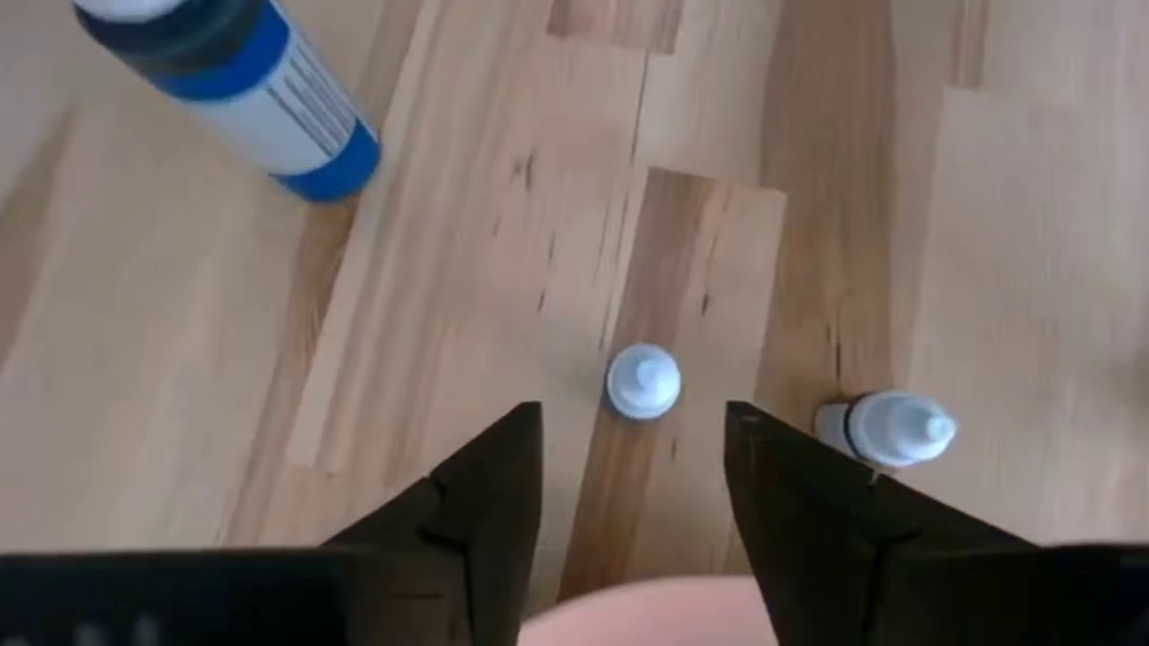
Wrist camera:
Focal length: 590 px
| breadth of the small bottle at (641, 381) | 19 mm |
